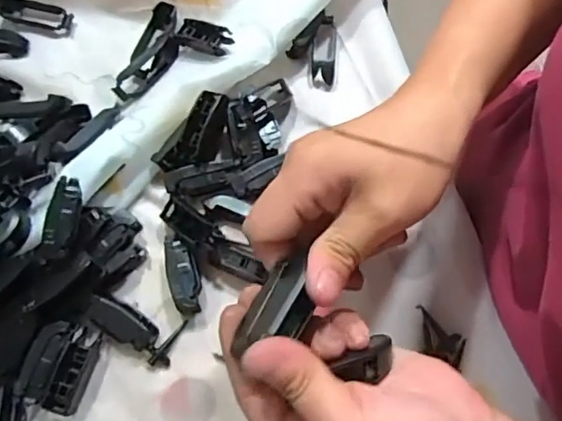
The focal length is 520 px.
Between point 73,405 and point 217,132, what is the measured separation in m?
0.190

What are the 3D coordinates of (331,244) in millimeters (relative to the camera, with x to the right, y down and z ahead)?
(22, 14, 221)

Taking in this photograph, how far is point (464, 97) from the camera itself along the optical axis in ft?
0.756

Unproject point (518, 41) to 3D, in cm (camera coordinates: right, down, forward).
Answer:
(12.2, -8.7, 25.6)

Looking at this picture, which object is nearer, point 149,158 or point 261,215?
point 261,215

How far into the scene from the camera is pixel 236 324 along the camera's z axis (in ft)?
0.726

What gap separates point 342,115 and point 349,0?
0.089 meters

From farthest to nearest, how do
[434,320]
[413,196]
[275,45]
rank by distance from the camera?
1. [275,45]
2. [434,320]
3. [413,196]

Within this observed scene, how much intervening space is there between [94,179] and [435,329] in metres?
0.230

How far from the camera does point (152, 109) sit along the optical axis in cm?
33.6

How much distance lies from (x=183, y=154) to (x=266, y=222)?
5.21 inches

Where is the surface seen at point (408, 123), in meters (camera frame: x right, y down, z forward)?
(0.056, -0.038, 0.224)

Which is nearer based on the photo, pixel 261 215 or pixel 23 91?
pixel 261 215

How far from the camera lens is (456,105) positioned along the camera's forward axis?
22.9 centimetres

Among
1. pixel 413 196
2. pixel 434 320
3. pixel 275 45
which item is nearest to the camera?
pixel 413 196

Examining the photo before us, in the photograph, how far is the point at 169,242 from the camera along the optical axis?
0.327m

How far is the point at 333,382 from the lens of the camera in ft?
0.684

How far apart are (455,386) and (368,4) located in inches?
10.85

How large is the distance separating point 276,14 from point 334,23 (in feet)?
0.149

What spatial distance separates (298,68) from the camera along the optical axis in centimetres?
36.9

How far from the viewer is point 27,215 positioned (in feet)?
1.075

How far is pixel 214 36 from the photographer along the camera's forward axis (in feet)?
1.151
